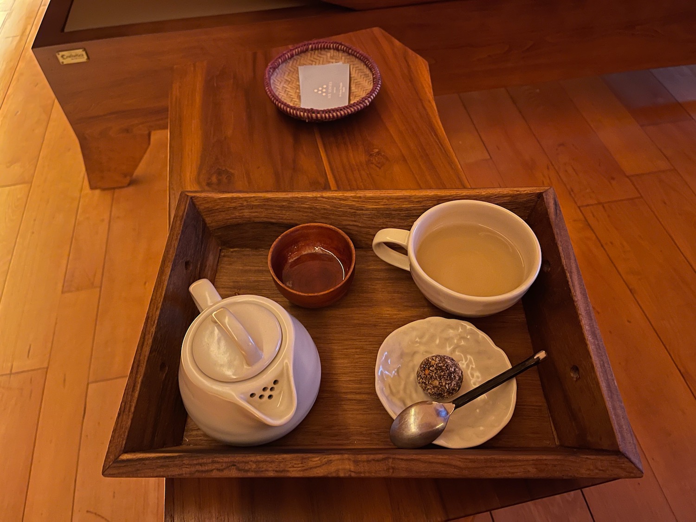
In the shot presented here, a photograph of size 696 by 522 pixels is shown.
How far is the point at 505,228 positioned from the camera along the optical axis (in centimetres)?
56

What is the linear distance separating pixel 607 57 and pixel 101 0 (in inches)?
62.2

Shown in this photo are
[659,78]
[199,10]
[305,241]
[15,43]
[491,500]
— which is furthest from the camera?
[15,43]

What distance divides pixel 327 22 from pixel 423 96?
583mm

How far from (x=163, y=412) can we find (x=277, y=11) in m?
1.20

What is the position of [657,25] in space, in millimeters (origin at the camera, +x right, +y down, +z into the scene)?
(965, -733, 1436)

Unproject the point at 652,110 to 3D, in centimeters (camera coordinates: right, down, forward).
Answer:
(115, -57, 174)

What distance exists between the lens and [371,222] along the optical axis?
0.62 m

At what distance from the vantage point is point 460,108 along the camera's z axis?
1776 millimetres

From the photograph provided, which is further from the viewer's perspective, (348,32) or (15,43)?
(15,43)

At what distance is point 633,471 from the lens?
15.4 inches

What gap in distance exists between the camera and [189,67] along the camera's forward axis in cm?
95

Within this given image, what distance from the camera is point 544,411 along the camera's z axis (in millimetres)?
505

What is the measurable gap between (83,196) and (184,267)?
1.23 metres

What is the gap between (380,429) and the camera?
1.63 ft

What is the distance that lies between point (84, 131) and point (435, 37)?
42.9 inches

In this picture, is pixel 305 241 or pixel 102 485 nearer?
pixel 305 241

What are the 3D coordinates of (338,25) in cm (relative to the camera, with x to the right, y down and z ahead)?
(-3, -66, 130)

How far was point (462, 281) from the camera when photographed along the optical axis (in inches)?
22.2

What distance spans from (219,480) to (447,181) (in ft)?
1.71

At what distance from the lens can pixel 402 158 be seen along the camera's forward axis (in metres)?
0.77

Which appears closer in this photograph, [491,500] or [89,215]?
[491,500]

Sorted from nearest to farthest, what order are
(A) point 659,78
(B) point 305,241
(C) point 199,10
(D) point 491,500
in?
(D) point 491,500 < (B) point 305,241 < (C) point 199,10 < (A) point 659,78
